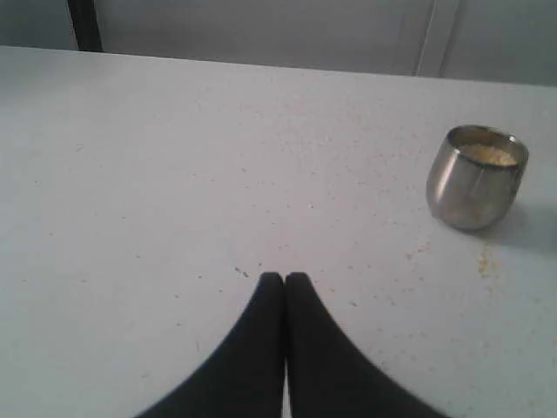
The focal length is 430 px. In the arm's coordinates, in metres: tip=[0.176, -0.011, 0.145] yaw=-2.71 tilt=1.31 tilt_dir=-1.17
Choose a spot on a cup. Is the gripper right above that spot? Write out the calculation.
Cup: pixel (476, 178)
Where the gripper would land: below the image
Error right in the image ≈ 0.173 m
Error up in the image ≈ 0.215 m
Image right, in the arm's axes = (cos(yaw), sin(yaw)) = (cos(-2.71), sin(-2.71)) = (-0.908, -0.418)
Image up, in the arm's axes = (-sin(yaw), cos(yaw)) = (0.418, -0.908)
Move = error right * image right + error up * image up = 0.173 * (-0.908, -0.418) + 0.215 * (0.418, -0.908) = (-0.067, -0.268) m
Goal = tip + move = (0.176, -0.011) + (-0.067, -0.268) = (0.109, -0.279) m
Length of the move = sqrt((-0.067)^2 + (-0.268)^2) = 0.276 m
Lined up (within 0.02 m)? 0.276 >= 0.02, so no
